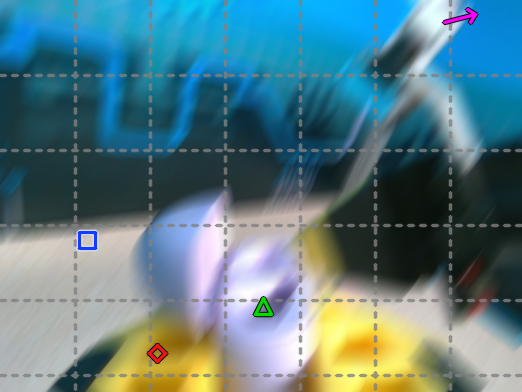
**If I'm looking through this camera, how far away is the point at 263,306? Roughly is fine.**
72 mm

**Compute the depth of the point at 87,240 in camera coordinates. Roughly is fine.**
495 mm

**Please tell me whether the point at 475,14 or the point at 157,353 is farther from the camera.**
The point at 475,14

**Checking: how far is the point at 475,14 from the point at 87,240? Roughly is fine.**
883 mm

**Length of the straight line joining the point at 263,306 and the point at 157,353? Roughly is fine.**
26 mm

